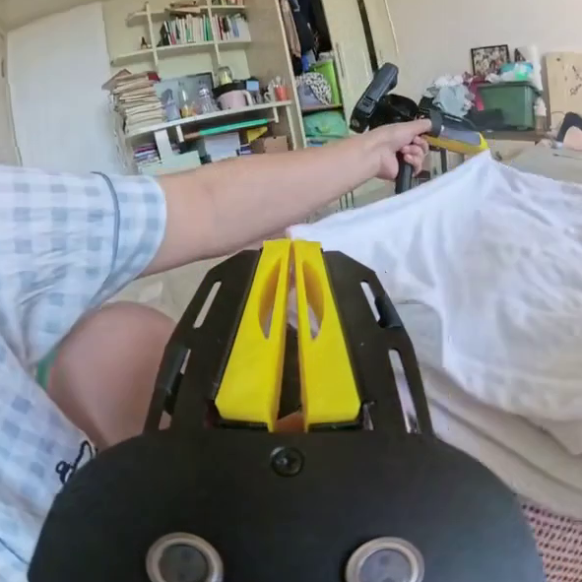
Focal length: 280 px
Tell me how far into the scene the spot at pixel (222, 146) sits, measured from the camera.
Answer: about 2.01m
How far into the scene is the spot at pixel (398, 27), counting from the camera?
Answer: about 1.82m
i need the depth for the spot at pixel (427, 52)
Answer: about 1.78m
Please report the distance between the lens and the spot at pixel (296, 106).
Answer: about 1.84m
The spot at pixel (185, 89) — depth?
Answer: about 1.65m
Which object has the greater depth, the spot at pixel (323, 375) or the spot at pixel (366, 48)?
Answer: the spot at pixel (366, 48)
